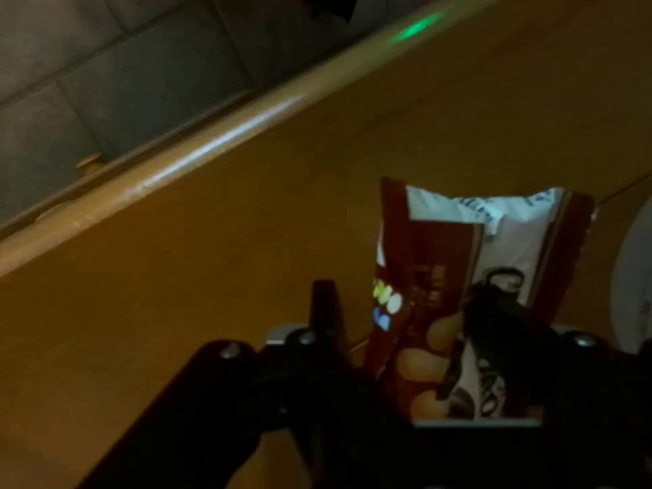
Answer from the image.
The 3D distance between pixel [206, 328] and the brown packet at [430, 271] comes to 8 centimeters.
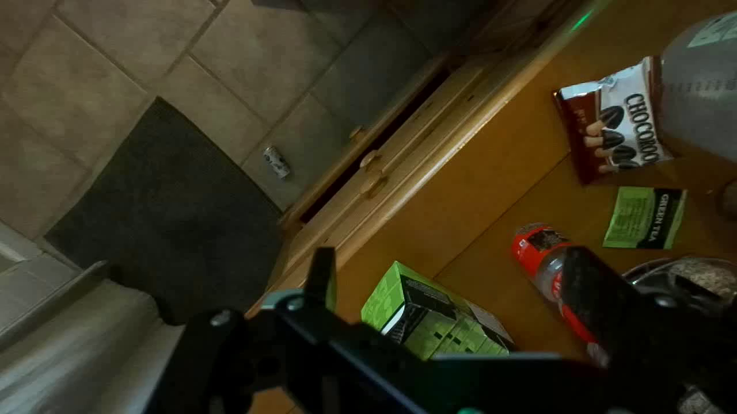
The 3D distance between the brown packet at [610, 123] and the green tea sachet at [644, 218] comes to 13 centimeters.
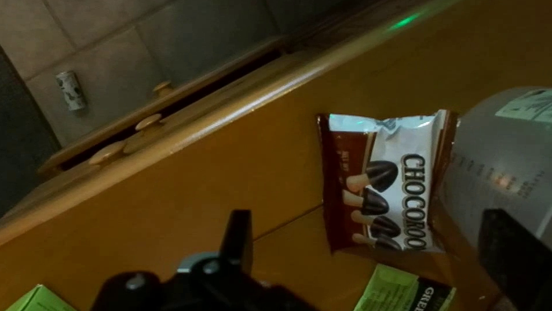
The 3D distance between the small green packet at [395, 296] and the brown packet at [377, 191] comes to 11 centimeters.
